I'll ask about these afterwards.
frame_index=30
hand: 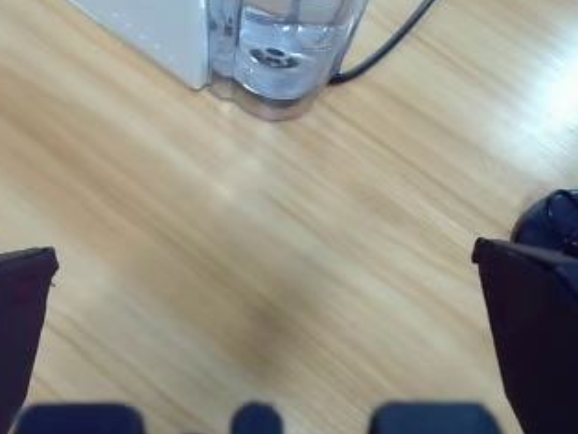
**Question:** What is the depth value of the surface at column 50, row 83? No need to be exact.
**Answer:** Roughly 372mm.

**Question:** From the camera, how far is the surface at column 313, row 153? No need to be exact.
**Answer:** Maybe 382mm.

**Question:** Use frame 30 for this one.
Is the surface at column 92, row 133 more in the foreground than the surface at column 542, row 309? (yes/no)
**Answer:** no

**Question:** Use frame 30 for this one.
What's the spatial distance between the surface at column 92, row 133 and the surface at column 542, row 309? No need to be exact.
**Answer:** Somewhere around 324mm.

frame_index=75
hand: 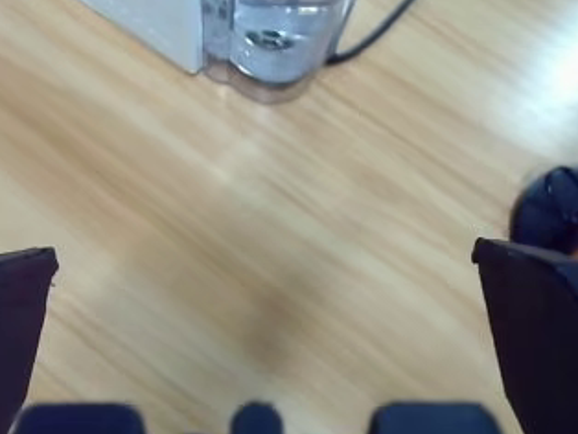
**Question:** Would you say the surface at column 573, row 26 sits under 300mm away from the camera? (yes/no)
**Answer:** no

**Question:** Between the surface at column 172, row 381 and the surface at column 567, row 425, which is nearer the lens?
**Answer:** The surface at column 567, row 425 is closer.

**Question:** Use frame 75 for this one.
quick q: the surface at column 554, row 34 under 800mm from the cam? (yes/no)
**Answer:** yes

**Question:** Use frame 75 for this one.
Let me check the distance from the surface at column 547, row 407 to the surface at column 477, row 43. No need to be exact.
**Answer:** They're about 381mm apart.

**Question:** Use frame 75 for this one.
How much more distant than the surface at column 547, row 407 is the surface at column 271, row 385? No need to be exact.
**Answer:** Roughly 222mm farther from the camera.

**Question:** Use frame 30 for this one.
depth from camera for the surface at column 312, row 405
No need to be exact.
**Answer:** The camera is 315mm from the surface at column 312, row 405.

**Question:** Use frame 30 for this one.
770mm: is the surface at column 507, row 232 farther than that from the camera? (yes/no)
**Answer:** no

